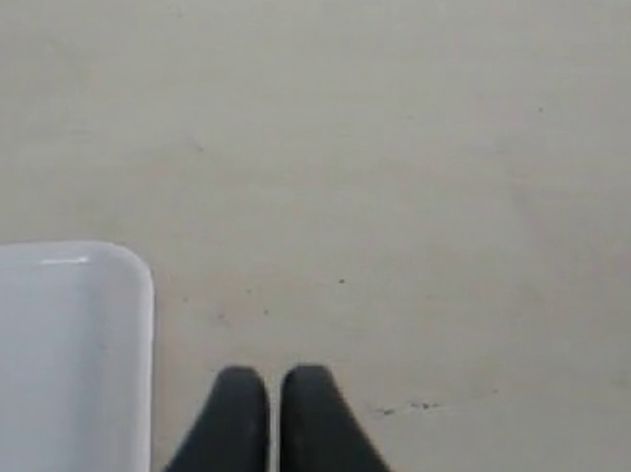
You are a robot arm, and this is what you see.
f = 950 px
- farther from camera (the point at column 35, row 465 vs the point at column 344, row 106): The point at column 344, row 106.
- the point at column 487, row 376 compared to the point at column 576, row 2, nearer: The point at column 487, row 376.
- range to the point at column 487, row 239: 17.0 in.
- closer to viewer the point at column 446, row 74 vs the point at column 381, row 257: The point at column 381, row 257.
